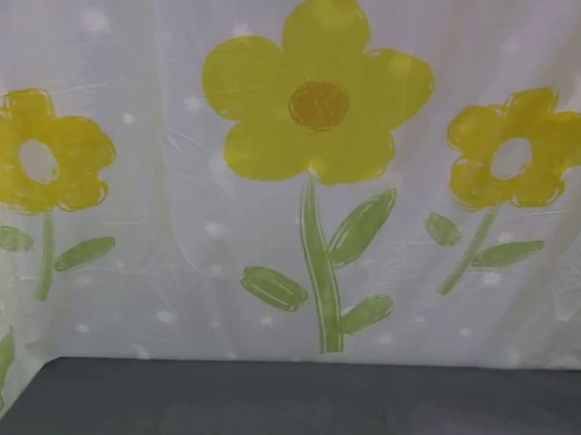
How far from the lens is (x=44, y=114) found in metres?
0.587

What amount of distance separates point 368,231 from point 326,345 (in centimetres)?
24.4

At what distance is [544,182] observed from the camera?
664 mm

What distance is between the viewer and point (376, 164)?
0.655m

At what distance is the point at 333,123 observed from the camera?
2.049ft

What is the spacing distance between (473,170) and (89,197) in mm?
513

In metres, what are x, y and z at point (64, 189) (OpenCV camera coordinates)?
(-0.295, -0.040, 0.633)

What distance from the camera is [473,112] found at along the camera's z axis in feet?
2.082

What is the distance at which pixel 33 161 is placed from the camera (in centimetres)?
61.2

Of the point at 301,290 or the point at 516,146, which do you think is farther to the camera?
the point at 301,290

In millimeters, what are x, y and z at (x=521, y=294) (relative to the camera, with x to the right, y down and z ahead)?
(356, 132, 752)

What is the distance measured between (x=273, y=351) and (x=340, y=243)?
251 millimetres

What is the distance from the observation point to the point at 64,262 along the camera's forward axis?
694mm

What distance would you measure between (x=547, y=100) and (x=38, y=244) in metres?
0.708

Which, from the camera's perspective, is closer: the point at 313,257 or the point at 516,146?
the point at 516,146

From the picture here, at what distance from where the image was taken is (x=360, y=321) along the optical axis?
2.583 ft

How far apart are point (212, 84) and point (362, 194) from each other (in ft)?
0.833

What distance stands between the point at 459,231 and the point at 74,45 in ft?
1.829

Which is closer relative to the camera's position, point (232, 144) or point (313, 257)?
point (232, 144)

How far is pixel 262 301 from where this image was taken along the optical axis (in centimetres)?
75.3

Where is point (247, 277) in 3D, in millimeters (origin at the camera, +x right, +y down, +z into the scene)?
(-65, 101, 728)
